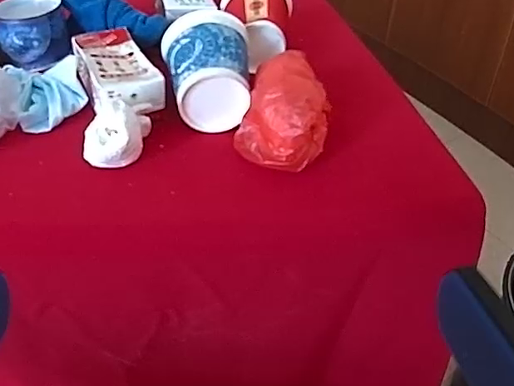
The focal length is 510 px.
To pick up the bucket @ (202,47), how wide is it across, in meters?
The bucket @ (202,47): about 0.059 meters.
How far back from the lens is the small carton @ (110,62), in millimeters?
407 millimeters or so.
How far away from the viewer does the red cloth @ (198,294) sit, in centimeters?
Close to 32.9 centimeters.
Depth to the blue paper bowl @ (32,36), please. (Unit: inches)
Somewhere near 17.4 inches.
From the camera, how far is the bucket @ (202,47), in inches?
The camera is 15.0 inches from the bucket @ (202,47).
